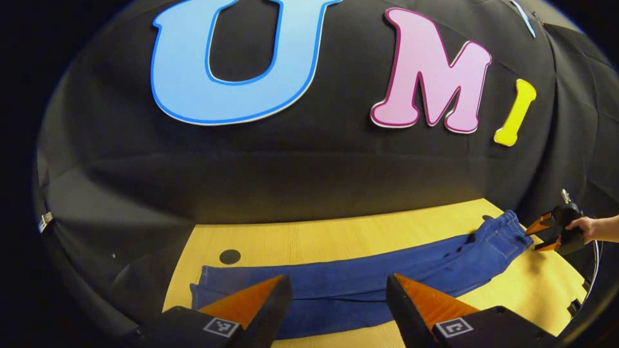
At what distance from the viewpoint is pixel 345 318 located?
29.0 cm

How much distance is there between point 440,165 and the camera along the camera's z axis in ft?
1.506

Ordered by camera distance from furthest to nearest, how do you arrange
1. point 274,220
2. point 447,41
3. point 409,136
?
1. point 274,220
2. point 409,136
3. point 447,41

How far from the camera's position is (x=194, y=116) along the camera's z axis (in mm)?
310

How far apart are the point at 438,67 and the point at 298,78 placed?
0.255 meters

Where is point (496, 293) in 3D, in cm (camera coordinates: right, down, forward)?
(41.6, 31.4, 24.6)

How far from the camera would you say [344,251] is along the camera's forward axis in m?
0.468

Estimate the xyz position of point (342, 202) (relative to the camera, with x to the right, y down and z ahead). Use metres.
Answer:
(0.085, 0.083, 0.526)

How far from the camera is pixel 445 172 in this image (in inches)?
18.72

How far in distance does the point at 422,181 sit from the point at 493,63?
0.413 meters

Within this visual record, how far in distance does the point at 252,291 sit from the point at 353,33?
37.8 centimetres

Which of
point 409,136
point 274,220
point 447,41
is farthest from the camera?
point 274,220

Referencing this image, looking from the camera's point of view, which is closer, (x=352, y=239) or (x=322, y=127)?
(x=322, y=127)

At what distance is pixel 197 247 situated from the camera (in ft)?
1.534

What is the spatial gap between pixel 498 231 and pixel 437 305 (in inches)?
23.64

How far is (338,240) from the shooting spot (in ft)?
1.666

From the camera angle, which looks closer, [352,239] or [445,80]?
[445,80]

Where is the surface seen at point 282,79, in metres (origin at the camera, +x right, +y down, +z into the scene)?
(-0.047, -0.165, 0.292)

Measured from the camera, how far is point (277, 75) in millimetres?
287

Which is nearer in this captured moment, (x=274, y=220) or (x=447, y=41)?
(x=447, y=41)

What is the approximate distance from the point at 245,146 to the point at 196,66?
0.194 meters

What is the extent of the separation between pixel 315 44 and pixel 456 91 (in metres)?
0.294

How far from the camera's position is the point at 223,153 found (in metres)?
0.375
